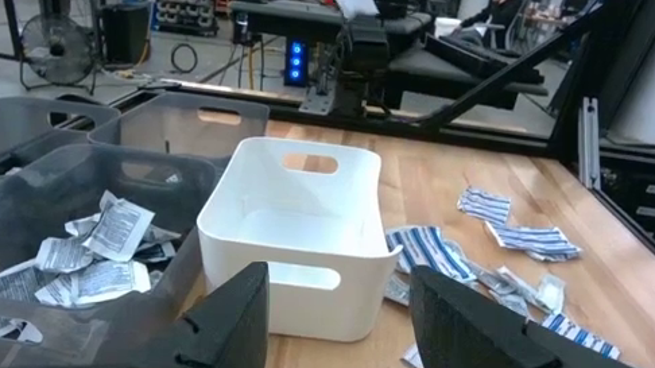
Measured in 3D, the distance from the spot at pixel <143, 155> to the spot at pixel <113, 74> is 3.5 m.
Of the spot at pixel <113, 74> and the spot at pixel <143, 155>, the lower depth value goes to the spot at pixel <143, 155>.
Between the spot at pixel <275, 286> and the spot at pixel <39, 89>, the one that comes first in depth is the spot at pixel <275, 286>.
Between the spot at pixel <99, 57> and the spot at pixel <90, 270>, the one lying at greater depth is the spot at pixel <99, 57>.
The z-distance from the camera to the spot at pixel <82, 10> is 3.5 m.
